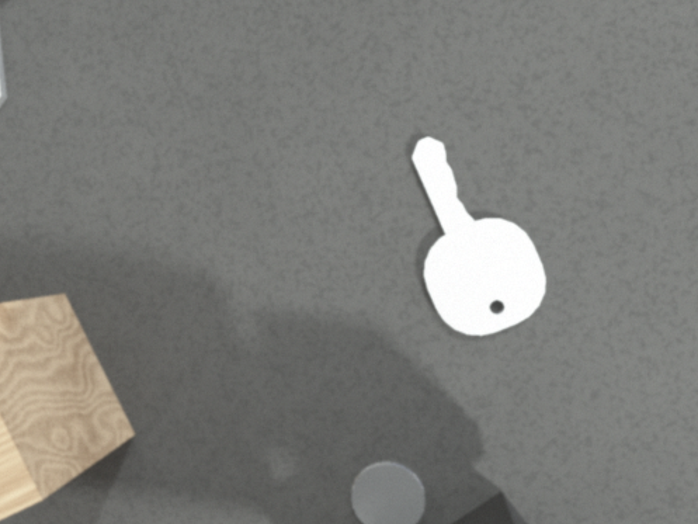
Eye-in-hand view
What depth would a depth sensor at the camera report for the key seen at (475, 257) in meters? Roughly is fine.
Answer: ~0.16 meters
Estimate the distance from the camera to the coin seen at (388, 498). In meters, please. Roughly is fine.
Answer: ~0.16 meters
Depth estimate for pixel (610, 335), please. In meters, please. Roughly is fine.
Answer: ~0.16 meters
